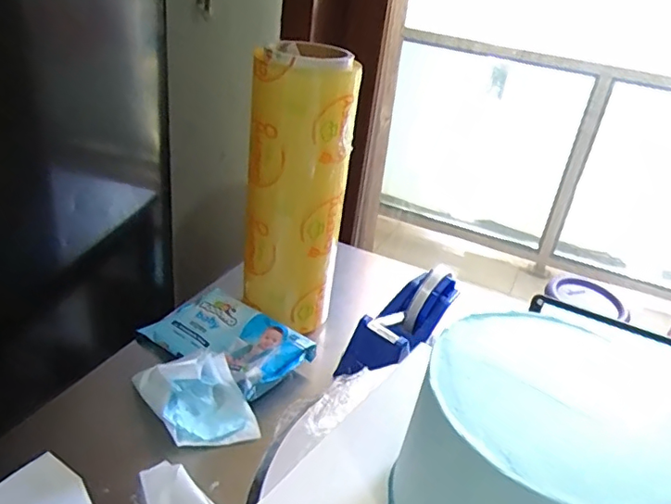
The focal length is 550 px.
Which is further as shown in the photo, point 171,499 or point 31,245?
point 31,245

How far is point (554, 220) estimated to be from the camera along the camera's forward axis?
2.335 m

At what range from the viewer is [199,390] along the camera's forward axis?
52.3 cm

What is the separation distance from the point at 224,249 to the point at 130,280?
0.220 m

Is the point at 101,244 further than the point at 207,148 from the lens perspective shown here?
No

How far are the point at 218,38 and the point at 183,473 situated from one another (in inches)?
26.34

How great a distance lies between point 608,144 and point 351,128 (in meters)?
2.009

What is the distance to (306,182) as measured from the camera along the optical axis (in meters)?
0.571

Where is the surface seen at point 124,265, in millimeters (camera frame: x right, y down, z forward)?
(-325, 21, 846)

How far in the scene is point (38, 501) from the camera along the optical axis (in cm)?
42.9

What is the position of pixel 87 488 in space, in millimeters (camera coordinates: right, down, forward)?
(-200, 191, 443)

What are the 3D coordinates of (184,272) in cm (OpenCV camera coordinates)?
(-28.7, 4.0, 104.7)

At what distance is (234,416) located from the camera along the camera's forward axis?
529mm

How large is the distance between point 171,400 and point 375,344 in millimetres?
195

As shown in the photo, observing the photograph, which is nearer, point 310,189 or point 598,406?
point 598,406

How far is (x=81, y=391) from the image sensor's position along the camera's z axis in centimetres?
53.5

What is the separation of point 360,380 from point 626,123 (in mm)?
2211

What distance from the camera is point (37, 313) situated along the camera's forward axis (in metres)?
0.767

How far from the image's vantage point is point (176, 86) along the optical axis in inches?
31.10

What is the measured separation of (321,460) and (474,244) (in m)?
2.313

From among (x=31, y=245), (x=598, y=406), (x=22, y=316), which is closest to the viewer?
(x=598, y=406)

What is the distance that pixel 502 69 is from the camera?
7.594 feet

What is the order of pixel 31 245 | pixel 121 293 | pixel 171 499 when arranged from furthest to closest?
pixel 121 293 > pixel 31 245 > pixel 171 499
